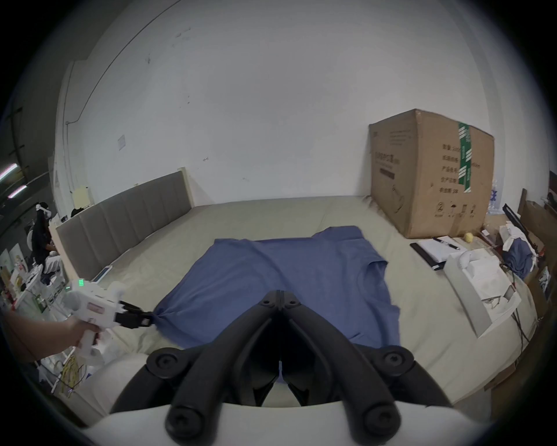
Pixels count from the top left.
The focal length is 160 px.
* **shallower of pixel (355, 323) and pixel (203, 159):** pixel (355, 323)
* **distance camera to pixel (142, 152):** 130 cm
* **distance from pixel (414, 275) to pixel (203, 159):** 151 cm
* **pixel (414, 275) z distance from camera:** 37 cm
* **pixel (213, 108) depth from viewpoint:** 102 cm
* **pixel (307, 103) camera range:** 90 cm
* **camera-to-pixel (214, 208) distance:** 124 cm
* **pixel (213, 108) to pixel (214, 208) straight line:** 81 cm
